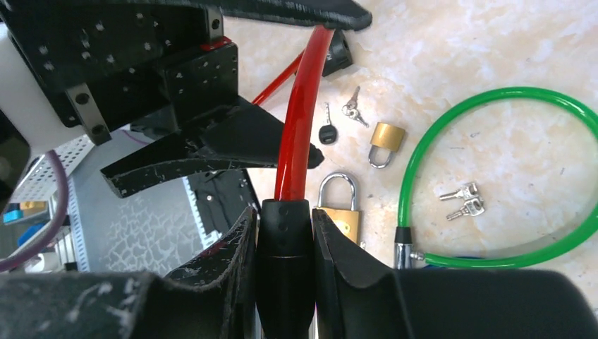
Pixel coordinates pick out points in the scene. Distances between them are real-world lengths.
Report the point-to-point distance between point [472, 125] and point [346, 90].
17.2 cm
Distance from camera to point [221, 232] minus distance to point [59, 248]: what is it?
-23.5 cm
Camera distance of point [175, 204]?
57.4 cm
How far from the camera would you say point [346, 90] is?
44.1 cm
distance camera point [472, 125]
36.1 cm
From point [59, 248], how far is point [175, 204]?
42.4 cm
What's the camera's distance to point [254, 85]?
52.1 cm
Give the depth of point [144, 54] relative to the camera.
14.5 cm
